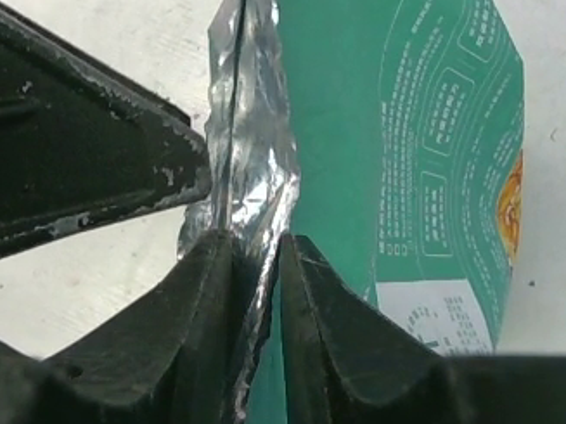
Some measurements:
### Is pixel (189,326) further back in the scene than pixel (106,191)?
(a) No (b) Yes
a

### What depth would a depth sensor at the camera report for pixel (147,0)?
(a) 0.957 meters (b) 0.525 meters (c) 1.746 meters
b

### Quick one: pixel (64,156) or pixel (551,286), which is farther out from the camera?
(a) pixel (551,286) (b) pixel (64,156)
a

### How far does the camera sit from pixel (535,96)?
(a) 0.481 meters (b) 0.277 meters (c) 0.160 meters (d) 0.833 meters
a

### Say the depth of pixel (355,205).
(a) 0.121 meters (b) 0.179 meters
b

